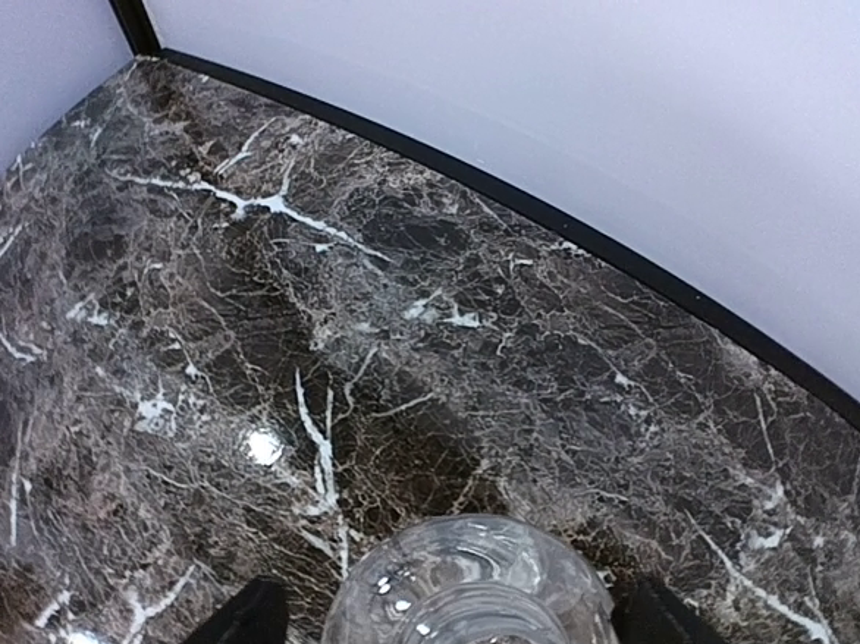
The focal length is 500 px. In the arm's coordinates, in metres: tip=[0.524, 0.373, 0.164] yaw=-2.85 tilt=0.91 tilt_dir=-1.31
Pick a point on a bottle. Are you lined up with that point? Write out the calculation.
Bottle: pixel (402, 616)
Spot straight below the gripper: (452, 598)
Gap right in the picture ≈ -0.017 m
Gap up in the picture ≈ -0.007 m
Picture right, in the arm's axes = (cos(yaw), sin(yaw)) = (cos(-2.85), sin(-2.85)) = (-0.958, -0.287)
Picture up, in the arm's axes = (-sin(yaw), cos(yaw)) = (0.287, -0.958)
Move = gap right * picture right + gap up * picture up = -0.017 * (-0.958, -0.287) + (-0.007) * (0.287, -0.958) = (0.014, 0.012) m
Goal = tip + move = (0.524, 0.373) + (0.014, 0.012) = (0.538, 0.385) m
Length of the move = sqrt(0.014^2 + 0.012^2) = 0.018 m
Lined up (within 0.02 m)? 0.018 < 0.02, so yes
